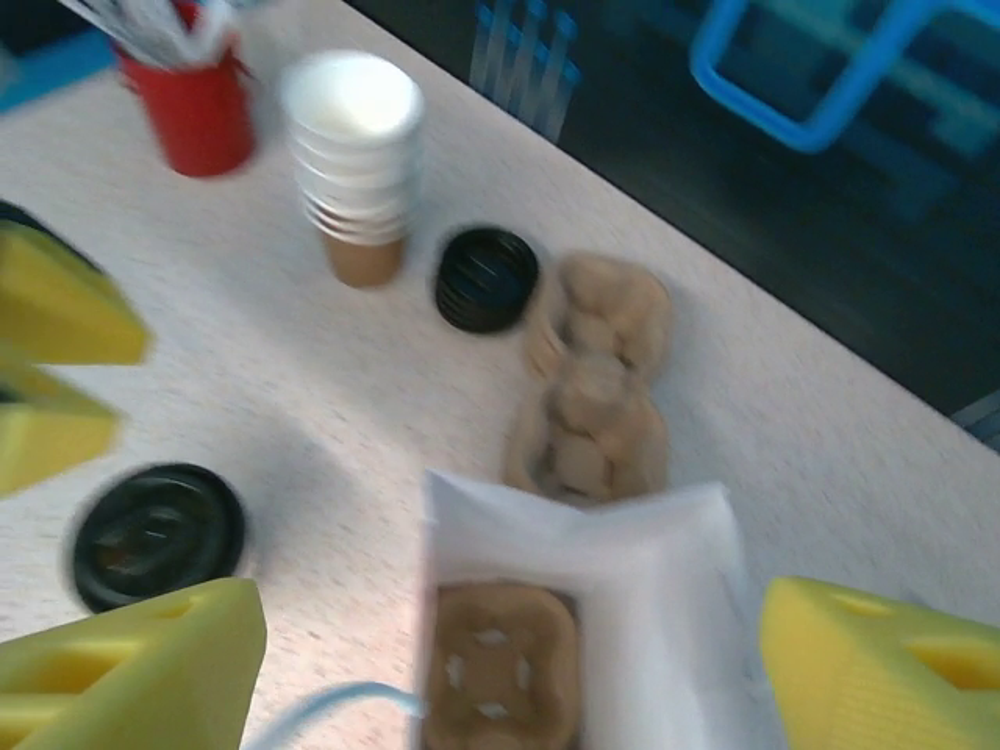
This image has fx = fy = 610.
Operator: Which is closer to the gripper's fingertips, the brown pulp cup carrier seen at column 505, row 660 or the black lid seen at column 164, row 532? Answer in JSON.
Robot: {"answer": "black lid"}
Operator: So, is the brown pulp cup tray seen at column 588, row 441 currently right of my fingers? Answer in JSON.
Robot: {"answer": true}
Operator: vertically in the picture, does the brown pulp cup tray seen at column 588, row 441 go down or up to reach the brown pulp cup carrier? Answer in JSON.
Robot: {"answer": "down"}
